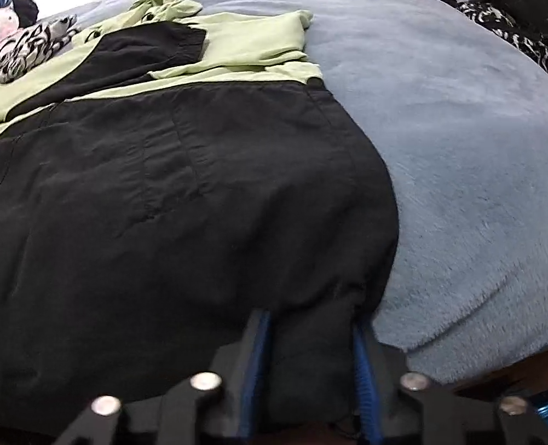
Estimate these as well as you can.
- how far away is the spot at pixel (x=514, y=197) from the camera in this shot
Give it in cm.
- 12.7 cm
- The spot at pixel (x=470, y=189) nearer to the lens than the spot at pixel (x=293, y=7)?
- Yes
- camera to the spot at pixel (x=306, y=417) distance pls
Give it in cm.
- 9.0 cm
